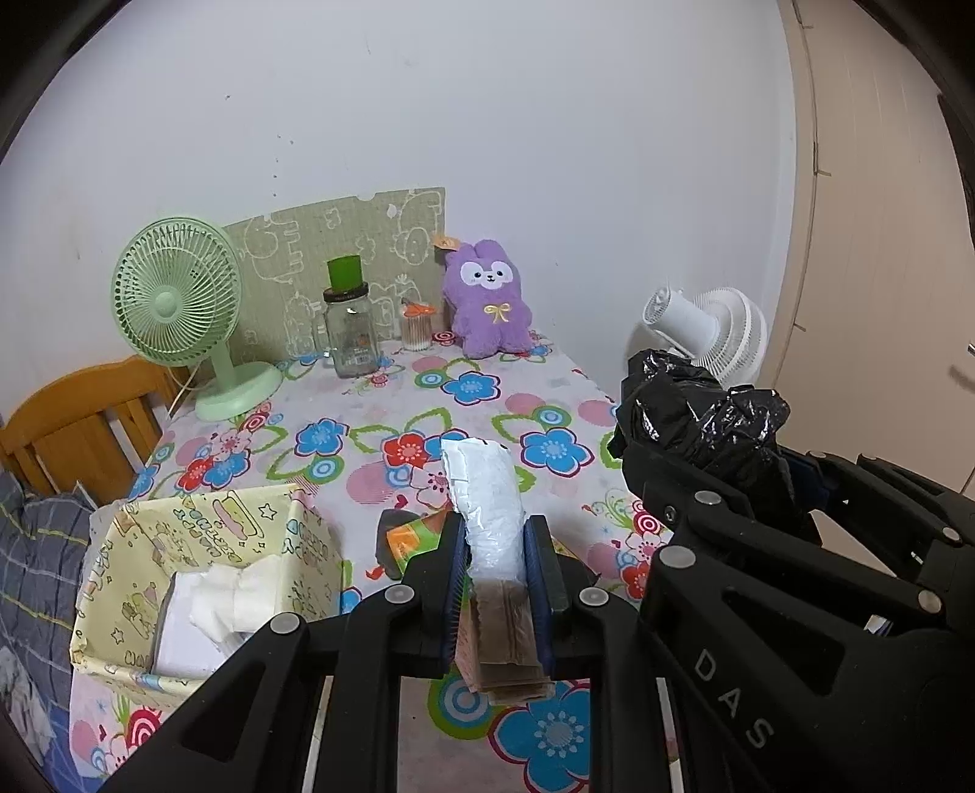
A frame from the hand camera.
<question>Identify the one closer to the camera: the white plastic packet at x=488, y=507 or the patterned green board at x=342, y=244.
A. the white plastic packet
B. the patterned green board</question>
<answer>A</answer>
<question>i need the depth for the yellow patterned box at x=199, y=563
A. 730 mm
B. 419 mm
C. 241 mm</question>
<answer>C</answer>
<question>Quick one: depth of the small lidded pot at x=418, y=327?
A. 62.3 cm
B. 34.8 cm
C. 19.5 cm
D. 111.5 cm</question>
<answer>A</answer>
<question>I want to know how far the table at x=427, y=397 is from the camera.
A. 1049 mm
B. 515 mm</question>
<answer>B</answer>
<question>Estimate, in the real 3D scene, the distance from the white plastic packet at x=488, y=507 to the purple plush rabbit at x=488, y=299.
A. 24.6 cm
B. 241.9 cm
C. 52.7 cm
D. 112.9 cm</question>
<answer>C</answer>
